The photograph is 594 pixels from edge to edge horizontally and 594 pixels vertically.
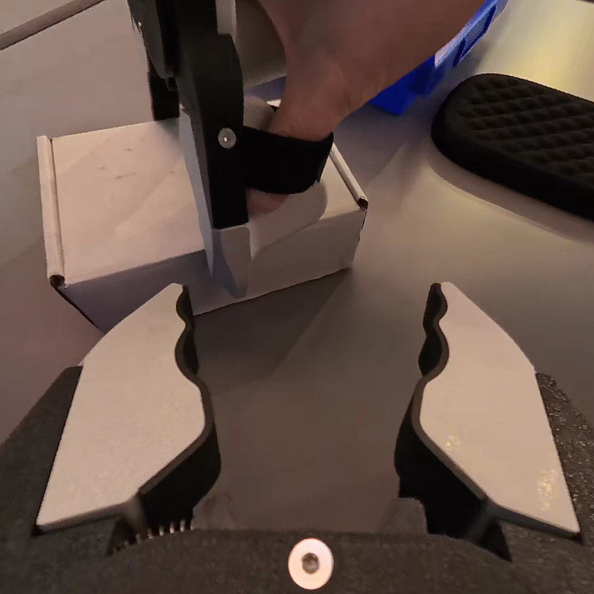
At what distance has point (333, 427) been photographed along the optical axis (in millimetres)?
187

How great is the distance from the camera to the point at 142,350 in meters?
0.093

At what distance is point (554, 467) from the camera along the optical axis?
0.063 m

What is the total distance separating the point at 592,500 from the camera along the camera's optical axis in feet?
0.189

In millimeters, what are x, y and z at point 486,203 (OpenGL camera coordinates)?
(145, 70, -272)

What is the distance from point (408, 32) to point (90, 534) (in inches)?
6.11

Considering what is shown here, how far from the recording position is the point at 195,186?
0.151m

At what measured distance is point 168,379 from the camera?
8.4 cm

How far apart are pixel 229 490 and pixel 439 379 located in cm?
13.3

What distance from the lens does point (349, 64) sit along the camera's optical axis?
126mm

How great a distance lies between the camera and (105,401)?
79 millimetres

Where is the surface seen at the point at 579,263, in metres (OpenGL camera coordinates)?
(0.197, 0.023, -0.244)

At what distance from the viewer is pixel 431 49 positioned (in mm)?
130

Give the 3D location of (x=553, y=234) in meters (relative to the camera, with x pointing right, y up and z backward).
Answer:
(0.187, 0.045, -0.258)
